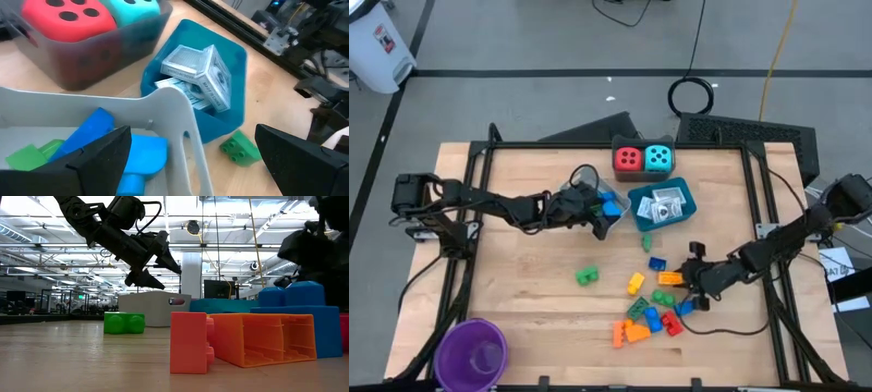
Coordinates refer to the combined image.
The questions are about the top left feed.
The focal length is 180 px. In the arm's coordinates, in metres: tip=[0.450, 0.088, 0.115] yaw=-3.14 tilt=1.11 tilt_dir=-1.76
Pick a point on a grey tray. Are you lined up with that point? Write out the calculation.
Grey tray: at (164, 109)
Where the gripper would land if it went straight down: (155, 173)
Error right in the picture ≈ -0.002 m
Error up in the picture ≈ 0.059 m
Picture right, in the arm's axes = (cos(yaw), sin(yaw)) = (cos(-3.14), sin(-3.14)) = (-1.000, -0.002)
Picture up, in the arm's axes = (-sin(yaw), cos(yaw)) = (0.002, -1.000)
Move = error right * picture right + error up * picture up = -0.002 * (-1.000, -0.002) + 0.059 * (0.002, -1.000) = (0.002, -0.059) m
Goal = tip + move = (0.450, 0.088) + (0.002, -0.059) = (0.452, 0.029) m
Distance to move = sqrt(0.002^2 + (-0.059)^2) = 0.059 m
Lined up (within 0.02 m)? 0.059 >= 0.02, so no
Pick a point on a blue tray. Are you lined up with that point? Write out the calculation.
Blue tray: at (231, 60)
Where the gripper would land if it went straight down: (155, 173)
Error right in the picture ≈ 0.119 m
Error up in the picture ≈ 0.207 m
Picture right, in the arm's axes = (cos(yaw), sin(yaw)) = (cos(-3.14), sin(-3.14)) = (-1.000, -0.002)
Picture up, in the arm's axes = (-sin(yaw), cos(yaw)) = (0.002, -1.000)
Move = error right * picture right + error up * picture up = 0.119 * (-1.000, -0.002) + 0.207 * (0.002, -1.000) = (-0.119, -0.207) m
Goal = tip + move = (0.450, 0.088) + (-0.119, -0.207) = (0.331, -0.119) m
Distance to move = sqrt((-0.119)^2 + (-0.207)^2) = 0.239 m
Lined up (within 0.02 m)? 0.239 >= 0.02, so no
